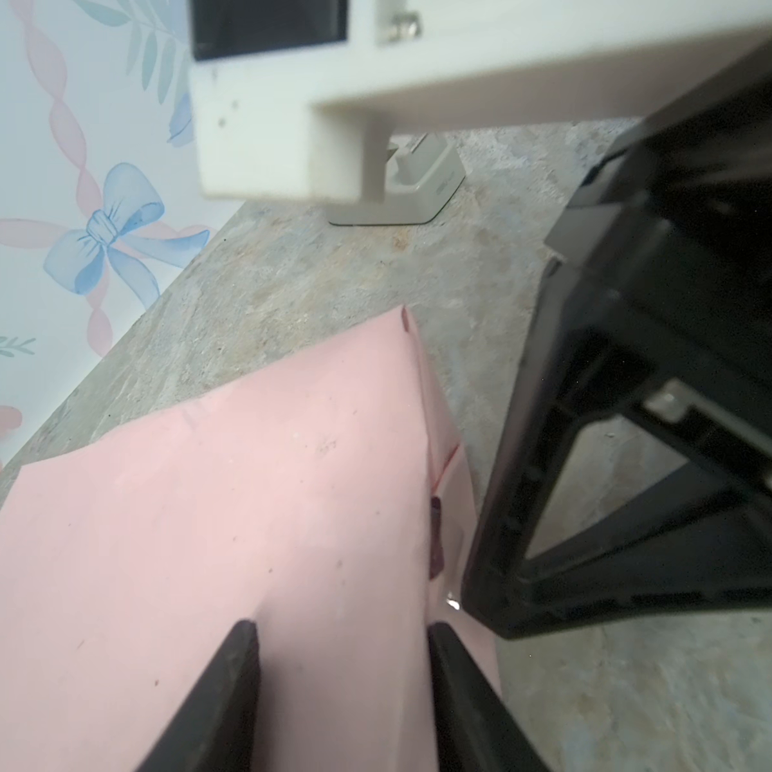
After a 2 centimeters push forward along its pointing axis, is the end effector still shy of the pink paper at [247, 505]? Answer yes or no.
=> Yes.
Checking alignment with the pink paper at [247, 505]: does the arm go left or right?
=> Left.
